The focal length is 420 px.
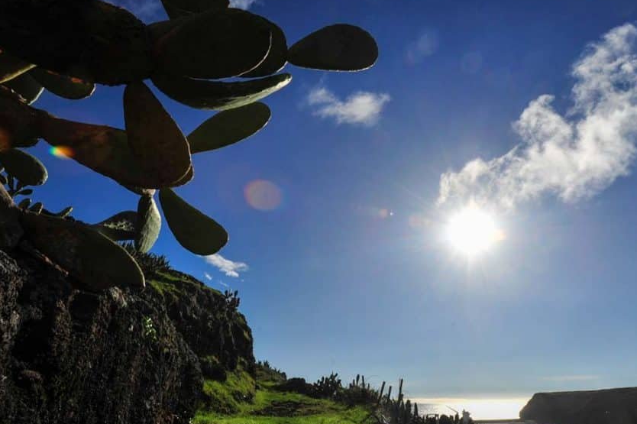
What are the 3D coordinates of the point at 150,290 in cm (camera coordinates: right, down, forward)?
(-527, 247, 1354)

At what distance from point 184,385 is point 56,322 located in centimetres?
628

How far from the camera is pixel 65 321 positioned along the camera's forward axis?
13.9 ft

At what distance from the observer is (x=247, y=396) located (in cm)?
1782

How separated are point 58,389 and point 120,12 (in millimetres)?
3634

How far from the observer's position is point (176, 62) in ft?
6.42

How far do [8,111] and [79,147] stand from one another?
1.70 feet

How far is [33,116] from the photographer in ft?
10.6

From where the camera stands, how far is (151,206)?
407 cm

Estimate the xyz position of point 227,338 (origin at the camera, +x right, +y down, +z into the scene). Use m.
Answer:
(-4.40, 6.10, 20.66)

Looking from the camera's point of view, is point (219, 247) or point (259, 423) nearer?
point (219, 247)

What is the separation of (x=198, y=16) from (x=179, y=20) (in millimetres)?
191

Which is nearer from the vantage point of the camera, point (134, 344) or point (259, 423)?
point (134, 344)

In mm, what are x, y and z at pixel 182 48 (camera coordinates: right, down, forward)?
(-614, -746, 1910)

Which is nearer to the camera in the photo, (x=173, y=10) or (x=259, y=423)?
(x=173, y=10)

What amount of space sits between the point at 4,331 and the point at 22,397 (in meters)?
0.61

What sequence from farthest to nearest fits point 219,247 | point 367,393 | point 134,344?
point 367,393, point 134,344, point 219,247

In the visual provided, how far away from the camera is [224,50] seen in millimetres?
1944

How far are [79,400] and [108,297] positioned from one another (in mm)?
1081

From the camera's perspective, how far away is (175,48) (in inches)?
76.0

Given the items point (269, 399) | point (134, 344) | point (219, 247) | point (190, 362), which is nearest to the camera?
point (219, 247)

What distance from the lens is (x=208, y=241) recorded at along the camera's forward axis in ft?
12.4

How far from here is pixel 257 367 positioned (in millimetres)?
30340
